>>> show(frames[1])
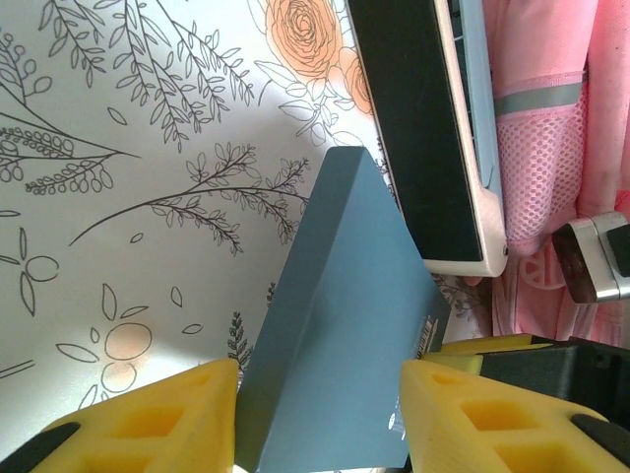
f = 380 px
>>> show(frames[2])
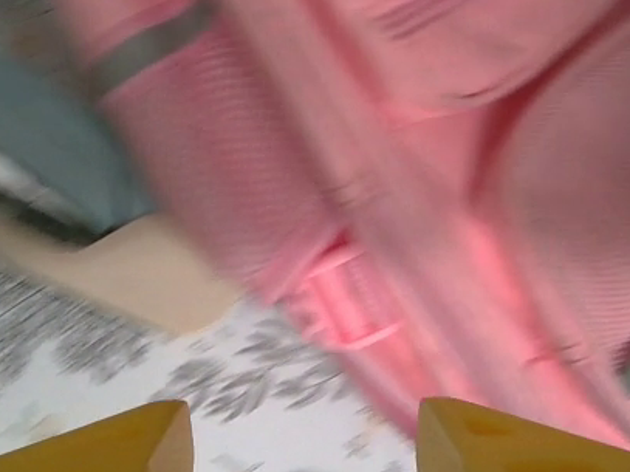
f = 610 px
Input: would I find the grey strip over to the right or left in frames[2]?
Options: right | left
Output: left
